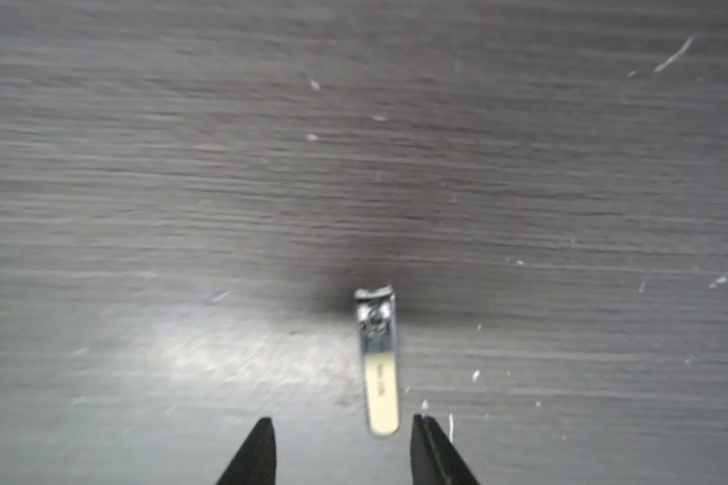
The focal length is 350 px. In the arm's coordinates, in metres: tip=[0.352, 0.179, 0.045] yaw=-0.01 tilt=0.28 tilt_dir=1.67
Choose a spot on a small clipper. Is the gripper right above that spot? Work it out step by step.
Small clipper: pixel (375, 301)
Where the gripper would land: (362, 367)
Gap right in the picture ≈ 0.004 m
Gap up in the picture ≈ 0.024 m
Picture right, in the arm's axes = (cos(yaw), sin(yaw)) = (cos(-0.01), sin(-0.01)) = (1.000, -0.010)
Picture up, in the arm's axes = (-sin(yaw), cos(yaw)) = (0.010, 1.000)
Move = gap right × picture right + gap up × picture up = 0.004 × (1.000, -0.010) + 0.024 × (0.010, 1.000) = (0.004, 0.024) m
New position = tip + move = (0.352, 0.179) + (0.004, 0.024) = (0.356, 0.203) m
Length of the move = √(0.004² + 0.024²) = 0.024 m
Lined up (within 0.02 m)? 0.024 ≥ 0.02, so no
